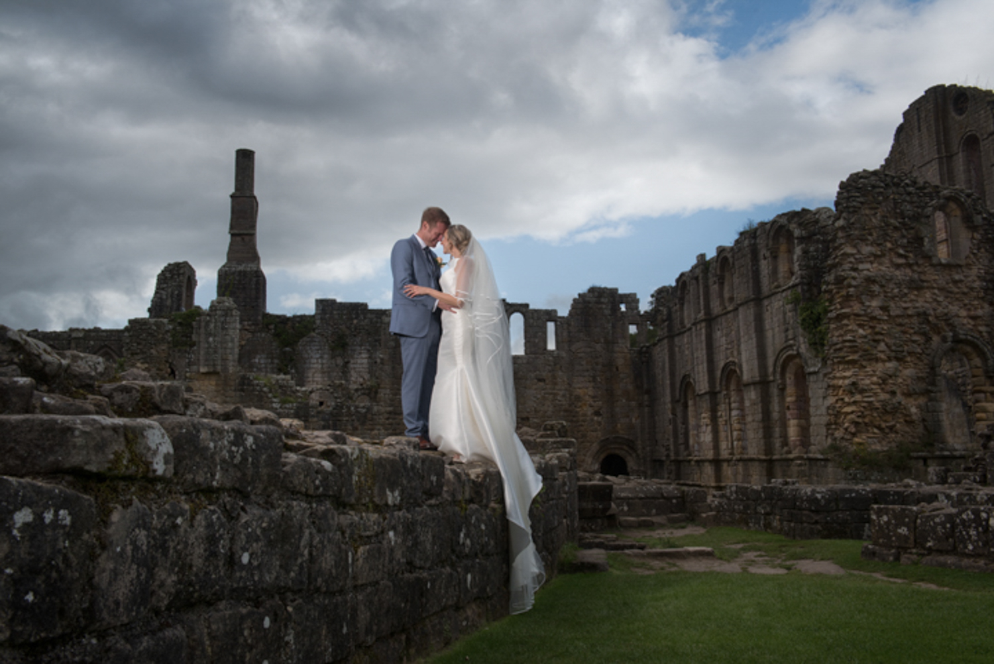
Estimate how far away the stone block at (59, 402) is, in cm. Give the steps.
Endpoints: (31, 404), (95, 408)
Real span ≈ 19.8 cm
Apparent span = √((95 - 31)² + (408 - 404)²) = 64 px
Focal length ≈ 810 px
Depth = focal length · real span / apparent span = 810 · 19.8 / 64 = 250.6 cm
